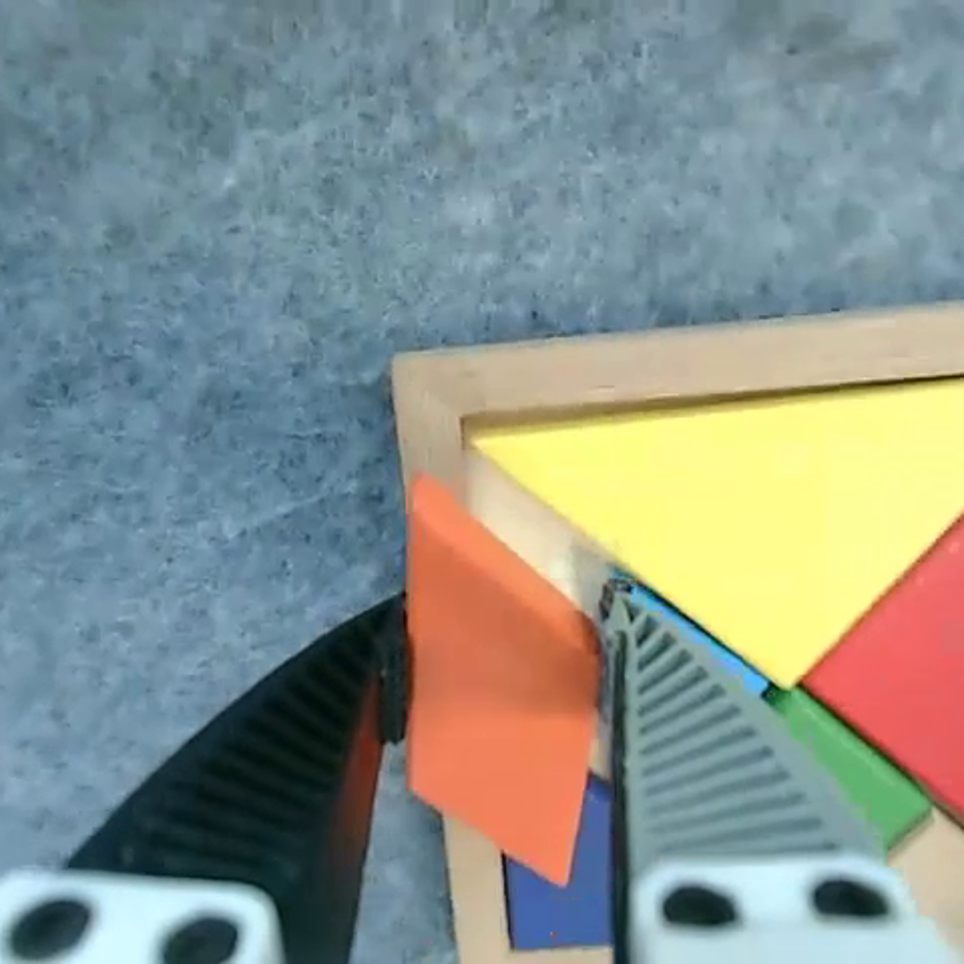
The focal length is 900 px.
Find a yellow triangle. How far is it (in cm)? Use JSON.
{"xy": [770, 513], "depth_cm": 14.5}
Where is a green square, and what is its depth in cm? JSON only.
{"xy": [884, 794], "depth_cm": 15.7}
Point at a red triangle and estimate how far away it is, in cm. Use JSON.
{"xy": [960, 673], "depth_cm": 15.2}
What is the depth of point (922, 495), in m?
0.14
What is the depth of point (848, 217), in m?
0.14
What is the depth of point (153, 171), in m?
0.14
